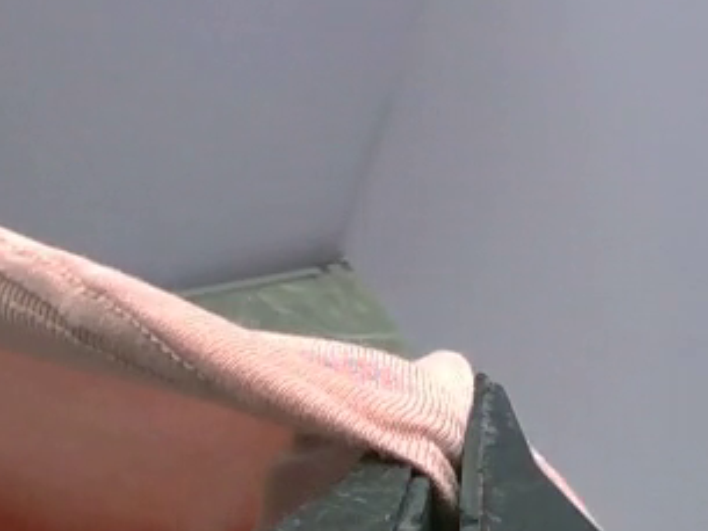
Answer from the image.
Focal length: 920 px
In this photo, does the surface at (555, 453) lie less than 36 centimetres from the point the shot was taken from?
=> No.
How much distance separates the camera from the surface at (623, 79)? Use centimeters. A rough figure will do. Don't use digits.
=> Seventy-six centimetres.
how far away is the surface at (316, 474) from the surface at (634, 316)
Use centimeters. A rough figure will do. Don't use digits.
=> Seventy centimetres.
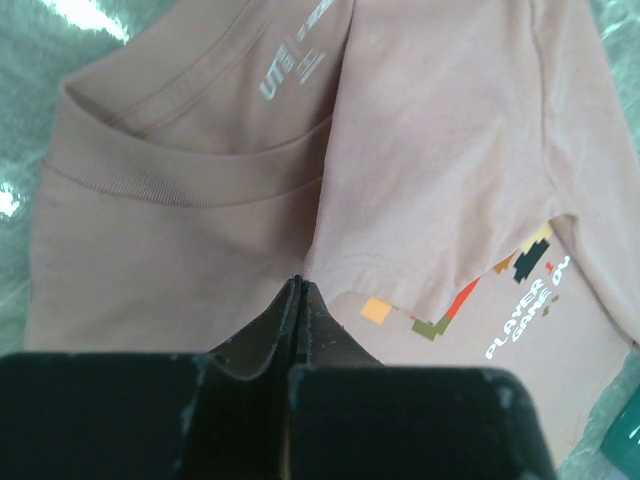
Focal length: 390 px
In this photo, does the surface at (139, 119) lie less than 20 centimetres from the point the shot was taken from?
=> Yes.
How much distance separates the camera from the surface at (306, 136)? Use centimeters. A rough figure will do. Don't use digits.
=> Eighteen centimetres.
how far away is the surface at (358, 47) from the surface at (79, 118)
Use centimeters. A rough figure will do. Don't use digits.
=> Eleven centimetres.
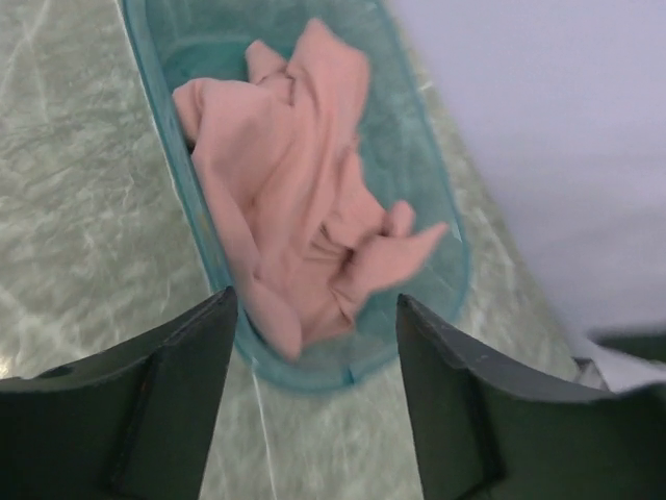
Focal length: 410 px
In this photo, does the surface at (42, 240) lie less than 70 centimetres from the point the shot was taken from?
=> Yes.
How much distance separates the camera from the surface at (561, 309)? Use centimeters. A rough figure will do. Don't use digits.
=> Sixty centimetres.
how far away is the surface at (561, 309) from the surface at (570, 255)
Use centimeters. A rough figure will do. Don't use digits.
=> Ten centimetres.
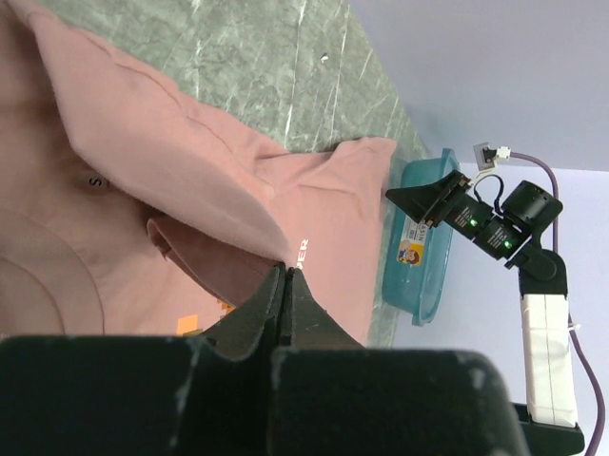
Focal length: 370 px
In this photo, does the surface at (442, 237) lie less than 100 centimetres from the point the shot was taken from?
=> Yes.
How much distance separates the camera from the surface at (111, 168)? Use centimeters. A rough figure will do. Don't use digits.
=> Seventeen centimetres.
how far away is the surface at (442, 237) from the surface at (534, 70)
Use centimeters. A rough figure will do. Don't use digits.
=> Forty-three centimetres.
